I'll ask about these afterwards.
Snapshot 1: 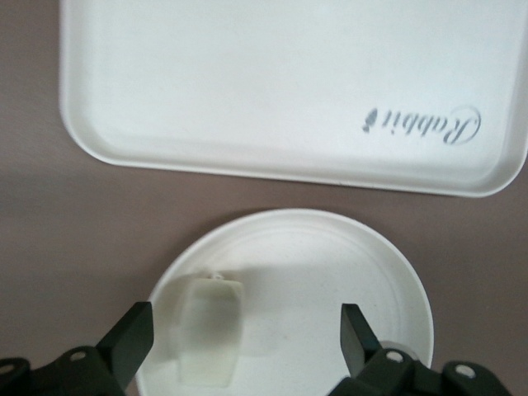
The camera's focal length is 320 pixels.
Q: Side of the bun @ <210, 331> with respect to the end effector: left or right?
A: Left.
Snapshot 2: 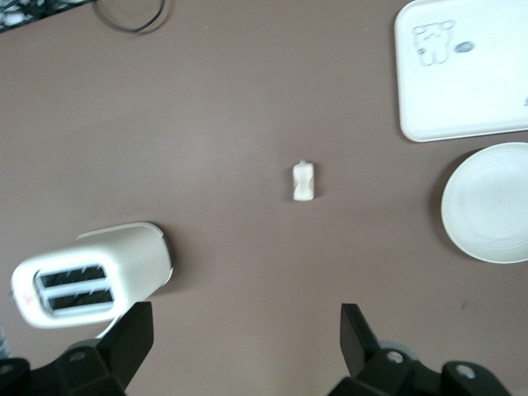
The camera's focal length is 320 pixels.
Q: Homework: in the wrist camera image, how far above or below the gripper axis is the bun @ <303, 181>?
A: Up by 6.2 centimetres.
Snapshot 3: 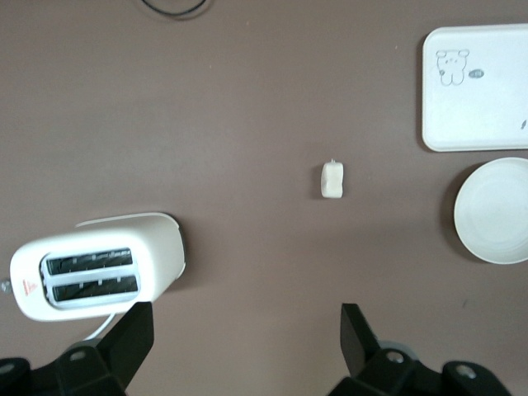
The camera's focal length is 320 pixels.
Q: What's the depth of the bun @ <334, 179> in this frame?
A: 56.9 centimetres.
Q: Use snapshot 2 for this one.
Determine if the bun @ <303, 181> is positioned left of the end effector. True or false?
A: False.
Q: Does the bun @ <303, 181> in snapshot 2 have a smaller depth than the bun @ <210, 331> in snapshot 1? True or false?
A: False.
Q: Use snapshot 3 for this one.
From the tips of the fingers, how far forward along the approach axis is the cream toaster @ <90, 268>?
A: 32.5 centimetres.
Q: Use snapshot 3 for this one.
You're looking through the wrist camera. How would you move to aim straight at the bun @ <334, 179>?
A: Right by 12.9 centimetres and up by 6.6 centimetres.
